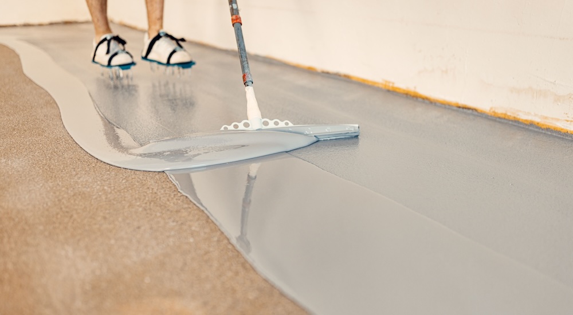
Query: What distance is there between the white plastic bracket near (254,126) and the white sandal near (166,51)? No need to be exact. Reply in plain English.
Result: The white sandal near (166,51) lies at a distance from the white plastic bracket near (254,126) of about 3 feet.
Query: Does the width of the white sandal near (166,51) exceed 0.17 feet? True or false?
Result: true
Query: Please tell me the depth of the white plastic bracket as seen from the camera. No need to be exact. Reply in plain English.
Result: In camera coordinates, the white plastic bracket has a depth of 7 feet.
